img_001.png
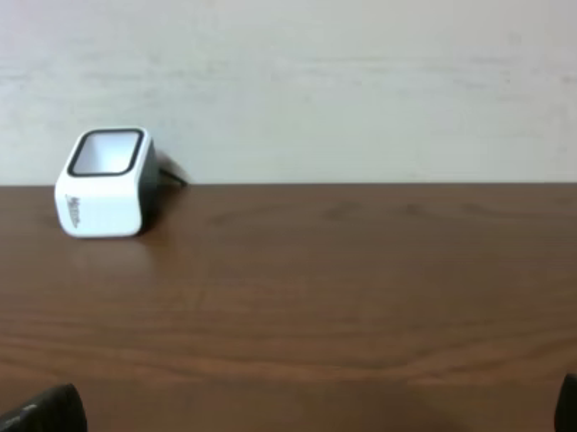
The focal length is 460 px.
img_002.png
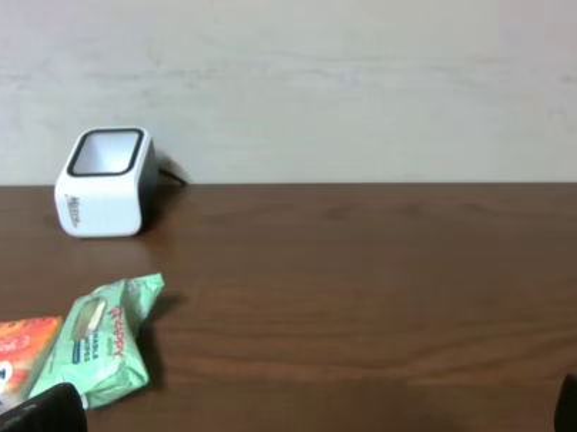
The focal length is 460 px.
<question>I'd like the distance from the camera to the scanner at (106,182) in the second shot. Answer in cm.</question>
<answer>46.6</answer>
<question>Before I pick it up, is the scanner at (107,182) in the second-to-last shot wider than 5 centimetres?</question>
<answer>Yes.</answer>
